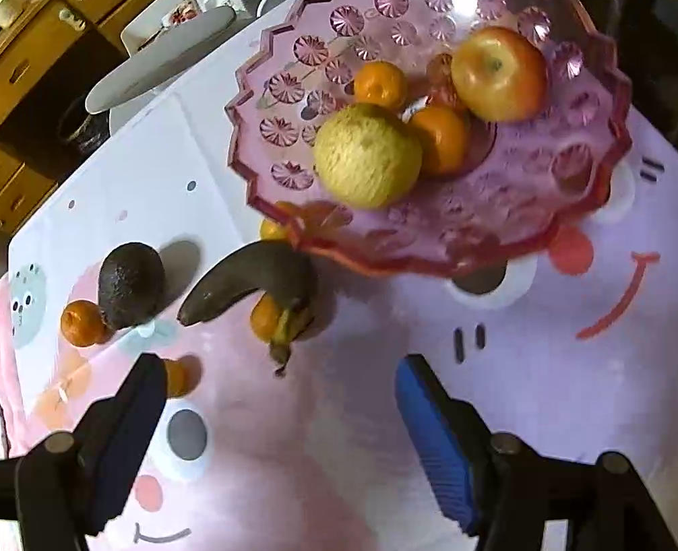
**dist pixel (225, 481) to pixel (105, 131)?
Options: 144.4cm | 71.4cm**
144.4cm

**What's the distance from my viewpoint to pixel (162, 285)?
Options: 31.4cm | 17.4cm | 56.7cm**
31.4cm

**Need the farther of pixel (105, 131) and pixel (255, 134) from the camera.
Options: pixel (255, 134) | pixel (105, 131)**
pixel (105, 131)

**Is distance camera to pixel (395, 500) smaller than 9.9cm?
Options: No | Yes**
No

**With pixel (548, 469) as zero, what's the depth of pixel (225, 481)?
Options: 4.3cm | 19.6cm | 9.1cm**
19.6cm

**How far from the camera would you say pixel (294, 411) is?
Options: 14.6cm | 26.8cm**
26.8cm

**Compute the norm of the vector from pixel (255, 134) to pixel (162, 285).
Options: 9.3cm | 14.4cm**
14.4cm

